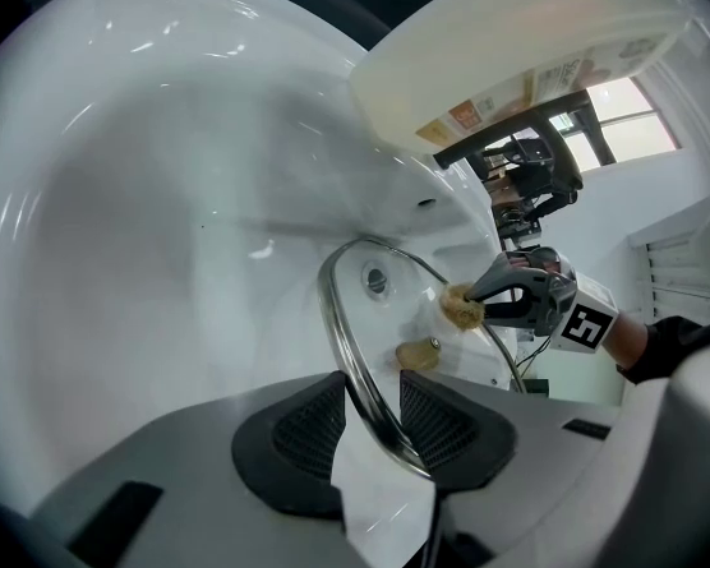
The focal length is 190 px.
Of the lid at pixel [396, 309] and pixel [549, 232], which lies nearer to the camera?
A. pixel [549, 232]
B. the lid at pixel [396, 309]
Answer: B
